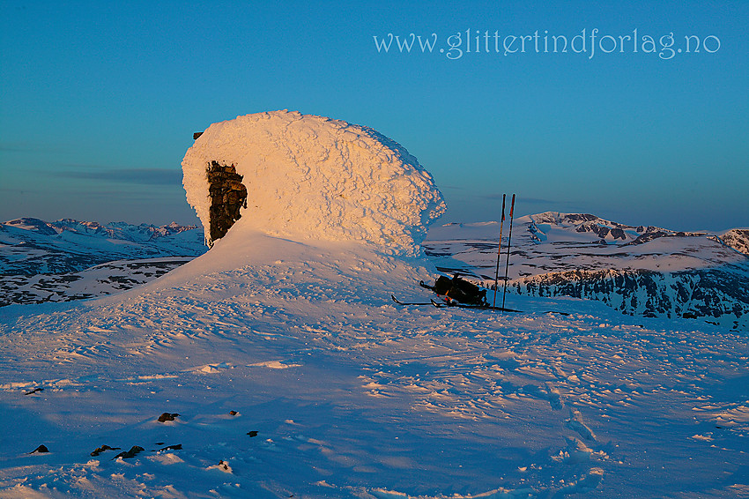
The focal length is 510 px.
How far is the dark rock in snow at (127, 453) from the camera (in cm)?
510.9
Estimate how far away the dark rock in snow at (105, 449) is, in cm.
519.9
